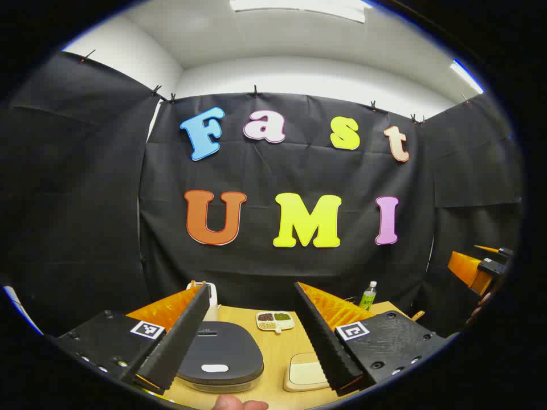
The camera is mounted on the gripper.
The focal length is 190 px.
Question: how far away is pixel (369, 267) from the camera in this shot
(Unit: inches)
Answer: ~31.5in

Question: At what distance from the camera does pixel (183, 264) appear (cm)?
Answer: ~78.8cm

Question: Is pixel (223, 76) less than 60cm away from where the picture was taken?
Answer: no

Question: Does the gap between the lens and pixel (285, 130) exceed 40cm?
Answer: yes

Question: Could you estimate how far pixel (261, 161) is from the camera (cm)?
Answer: ~88.2cm

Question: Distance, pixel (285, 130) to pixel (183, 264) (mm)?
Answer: ~958mm

